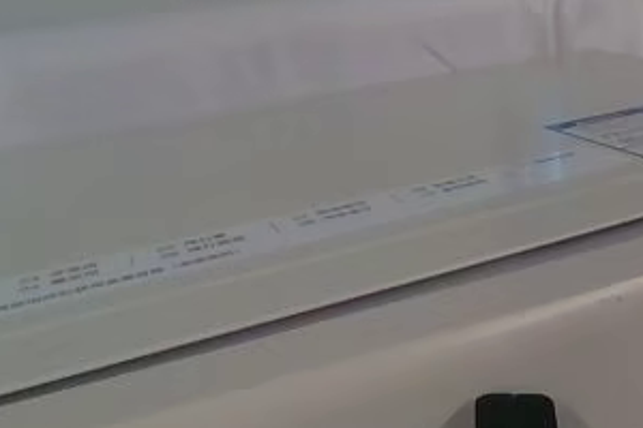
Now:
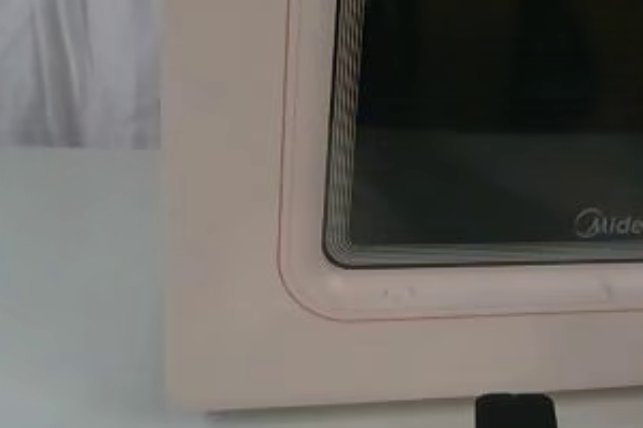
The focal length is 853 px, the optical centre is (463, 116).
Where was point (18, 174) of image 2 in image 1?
out of view
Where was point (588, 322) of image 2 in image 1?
out of view
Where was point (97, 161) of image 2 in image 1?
out of view
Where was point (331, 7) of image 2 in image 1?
out of view
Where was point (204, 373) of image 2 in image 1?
out of view
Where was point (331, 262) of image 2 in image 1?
out of view
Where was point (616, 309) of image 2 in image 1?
out of view
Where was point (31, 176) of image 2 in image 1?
out of view
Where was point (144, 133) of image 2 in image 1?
out of view
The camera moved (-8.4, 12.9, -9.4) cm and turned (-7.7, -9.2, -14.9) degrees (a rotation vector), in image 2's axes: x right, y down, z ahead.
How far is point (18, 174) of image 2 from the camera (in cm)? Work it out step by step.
In image 1: out of view, so can't triangulate
Depth by eye: about 52.2 cm
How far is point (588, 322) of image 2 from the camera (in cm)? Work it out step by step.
In image 1: out of view, so can't triangulate
Depth by eye: about 34.2 cm
